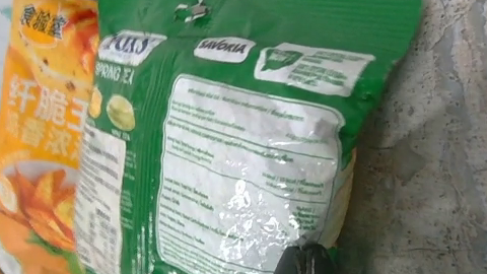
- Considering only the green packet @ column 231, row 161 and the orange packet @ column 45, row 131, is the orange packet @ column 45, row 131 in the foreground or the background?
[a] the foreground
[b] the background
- b
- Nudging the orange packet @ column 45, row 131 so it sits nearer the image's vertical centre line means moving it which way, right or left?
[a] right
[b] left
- a
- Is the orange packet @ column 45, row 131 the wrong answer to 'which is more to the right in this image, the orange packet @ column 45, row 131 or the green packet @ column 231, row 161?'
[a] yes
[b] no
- a
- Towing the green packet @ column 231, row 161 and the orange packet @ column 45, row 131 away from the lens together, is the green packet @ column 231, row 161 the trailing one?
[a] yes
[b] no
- a
